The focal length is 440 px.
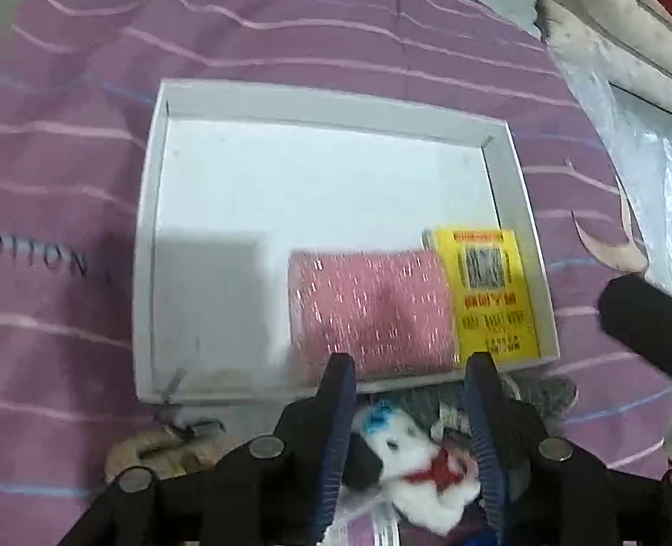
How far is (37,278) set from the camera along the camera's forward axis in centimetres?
19.6

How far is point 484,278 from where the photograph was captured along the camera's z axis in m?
0.286

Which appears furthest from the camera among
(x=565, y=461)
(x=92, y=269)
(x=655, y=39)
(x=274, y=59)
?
(x=655, y=39)

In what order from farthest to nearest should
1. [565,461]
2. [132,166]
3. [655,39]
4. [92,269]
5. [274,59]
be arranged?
[655,39], [274,59], [132,166], [92,269], [565,461]

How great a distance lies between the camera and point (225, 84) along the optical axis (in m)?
0.261

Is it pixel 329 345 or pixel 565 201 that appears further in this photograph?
pixel 565 201

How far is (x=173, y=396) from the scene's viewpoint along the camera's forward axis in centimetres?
20.9

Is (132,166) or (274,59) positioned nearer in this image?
(132,166)

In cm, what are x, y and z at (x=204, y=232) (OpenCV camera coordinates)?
(-8.3, -2.5, 26.8)

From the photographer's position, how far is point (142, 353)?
0.685 feet

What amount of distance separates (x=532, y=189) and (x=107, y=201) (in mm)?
311

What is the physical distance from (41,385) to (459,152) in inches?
13.19

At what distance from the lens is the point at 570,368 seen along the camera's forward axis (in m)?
0.284

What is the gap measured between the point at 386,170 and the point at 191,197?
141 mm

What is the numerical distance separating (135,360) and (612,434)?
0.318 m

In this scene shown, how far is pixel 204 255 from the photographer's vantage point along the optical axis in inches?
10.39

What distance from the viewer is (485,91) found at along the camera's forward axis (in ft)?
1.105

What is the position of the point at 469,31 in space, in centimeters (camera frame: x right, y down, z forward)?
(12.4, -23.9, 37.3)

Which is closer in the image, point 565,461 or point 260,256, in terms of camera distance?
point 565,461

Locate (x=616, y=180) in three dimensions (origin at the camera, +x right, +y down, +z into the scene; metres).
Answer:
(0.270, -0.090, 0.359)

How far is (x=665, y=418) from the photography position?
0.299 m

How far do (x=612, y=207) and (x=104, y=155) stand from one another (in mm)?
412

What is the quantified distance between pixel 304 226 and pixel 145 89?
0.479 ft
